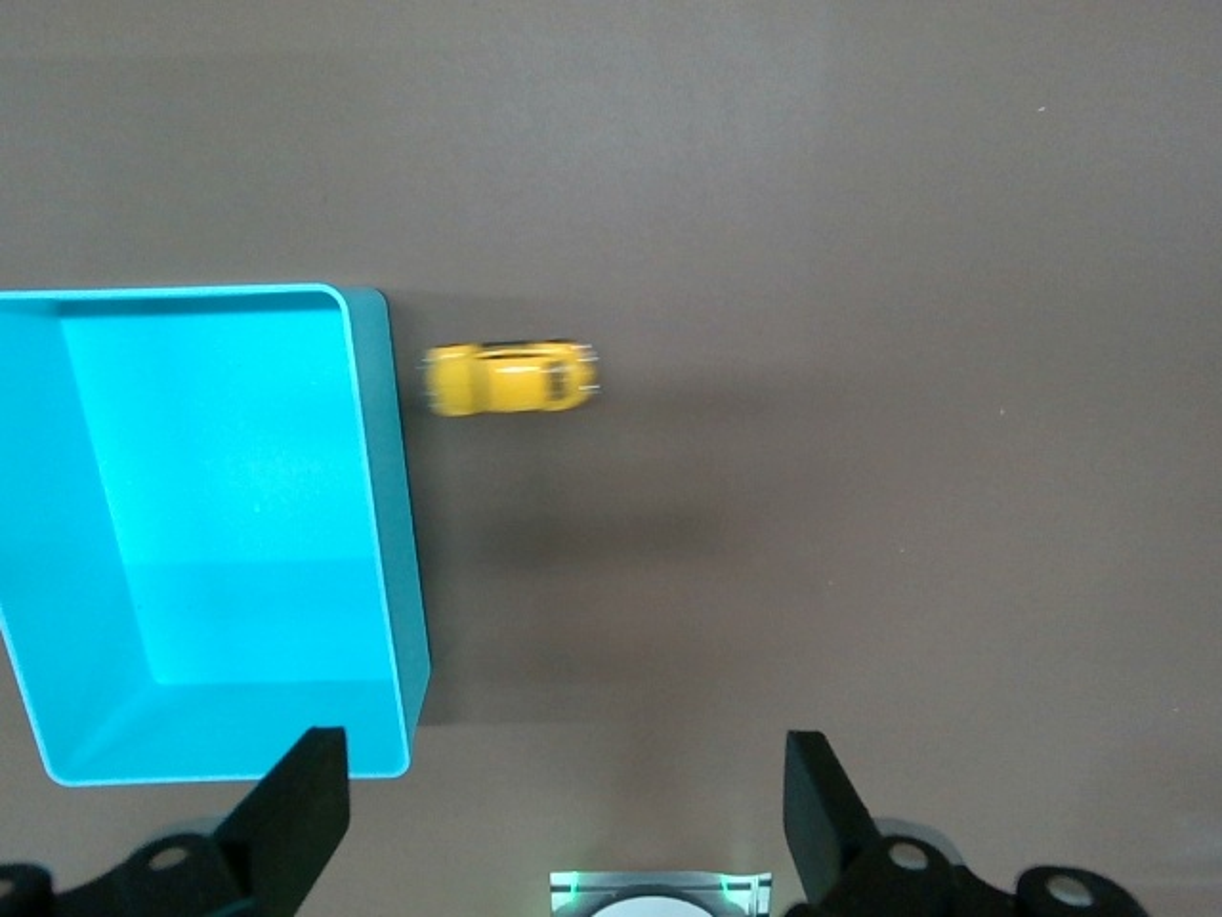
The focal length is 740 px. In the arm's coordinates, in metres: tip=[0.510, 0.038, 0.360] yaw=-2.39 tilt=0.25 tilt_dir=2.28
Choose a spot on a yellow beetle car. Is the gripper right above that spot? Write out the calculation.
Yellow beetle car: pixel (503, 377)
Going straight down, the gripper lands at: (605, 384)
Offset right in the image: about -0.063 m
Offset up in the image: about 0.014 m
Image right, in the arm's axes = (cos(yaw), sin(yaw)) = (cos(-2.39), sin(-2.39)) = (-0.731, -0.683)
Image up, in the arm's axes = (-sin(yaw), cos(yaw)) = (0.683, -0.731)
Move = offset right * image right + offset up * image up = -0.063 * (-0.731, -0.683) + 0.014 * (0.683, -0.731) = (0.056, 0.033) m
Target = tip + move = (0.510, 0.038) + (0.056, 0.033) = (0.566, 0.071) m
Distance to move = sqrt(0.056^2 + 0.033^2) = 0.065 m
Lined up (within 0.02 m)? 0.065 >= 0.02, so no
